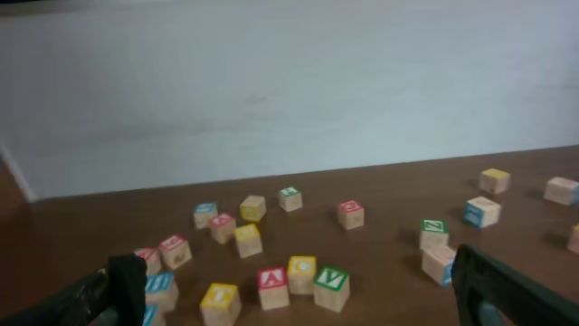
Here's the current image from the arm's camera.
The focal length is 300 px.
- Does the yellow corner block @ (x=220, y=294) have a width below 2 cm?
= No.
- Is the cube @ (x=274, y=294) broader than 7.1 cm?
= No.
